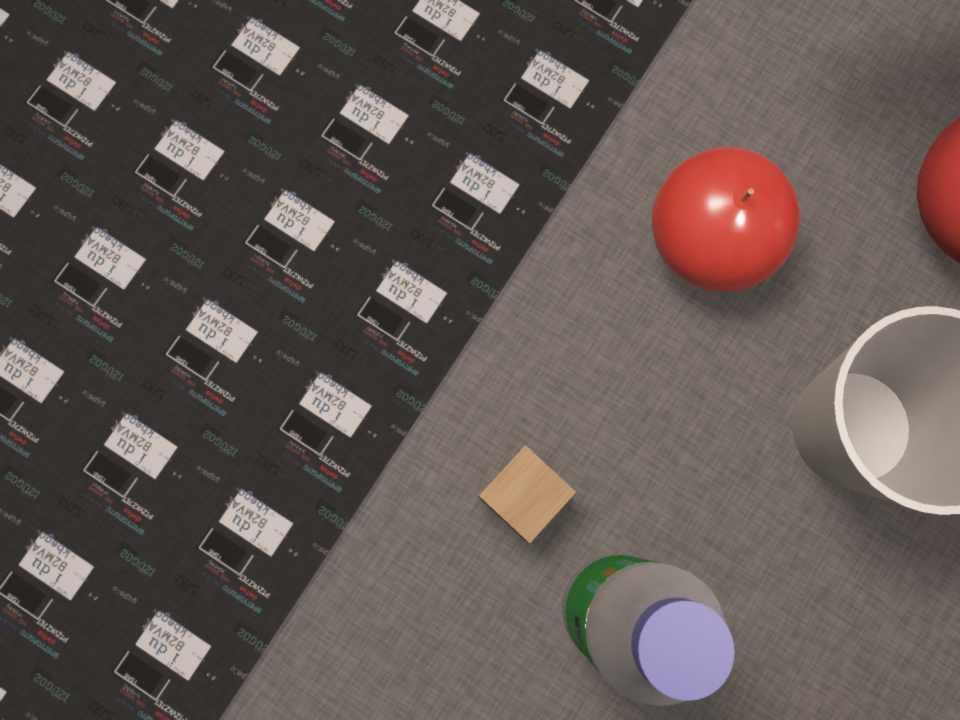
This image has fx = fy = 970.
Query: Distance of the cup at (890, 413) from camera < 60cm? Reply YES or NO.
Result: YES
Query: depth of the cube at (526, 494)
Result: The cube at (526, 494) sits 41.4cm from the camera.
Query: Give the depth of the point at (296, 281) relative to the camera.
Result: Seen from the camera, the point at (296, 281) lies at a depth of 119.7cm.
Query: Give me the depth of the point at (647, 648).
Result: Measured from the camera, the point at (647, 648) is 30.2cm away.
